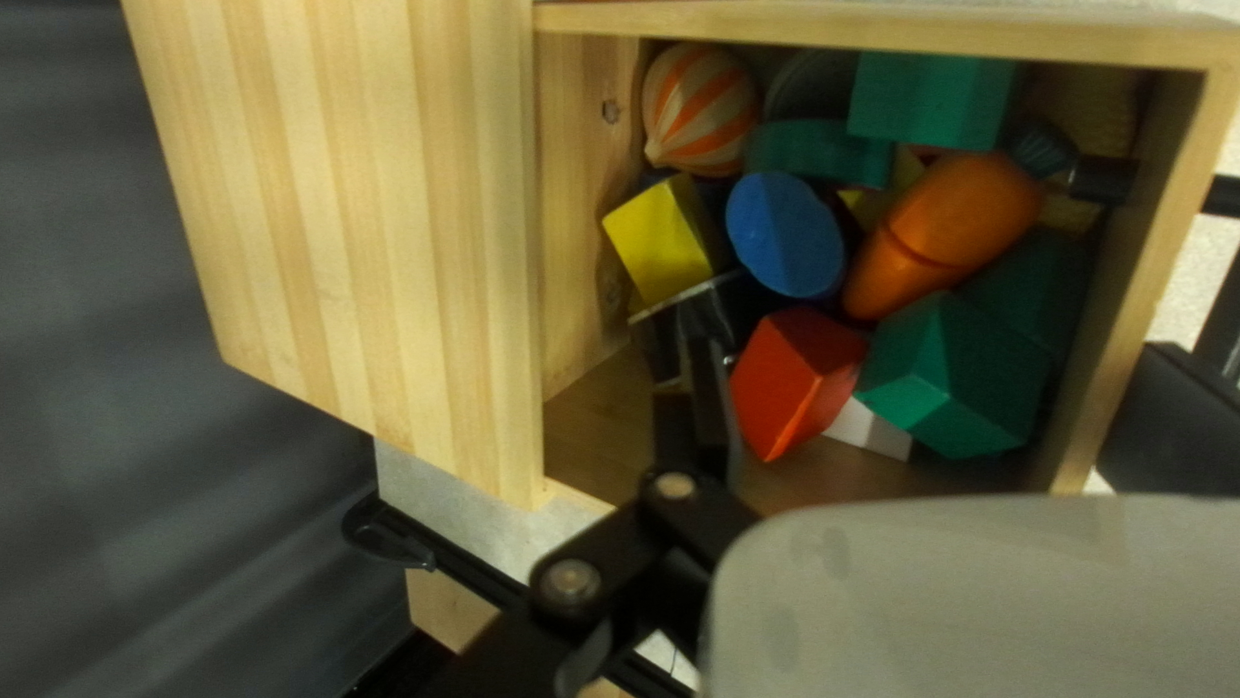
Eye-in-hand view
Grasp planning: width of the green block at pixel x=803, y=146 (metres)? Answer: 0.016 meters
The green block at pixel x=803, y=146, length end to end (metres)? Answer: 0.045 meters
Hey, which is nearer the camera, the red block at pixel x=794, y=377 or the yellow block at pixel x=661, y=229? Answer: the red block
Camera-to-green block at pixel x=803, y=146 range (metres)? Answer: 0.207 meters
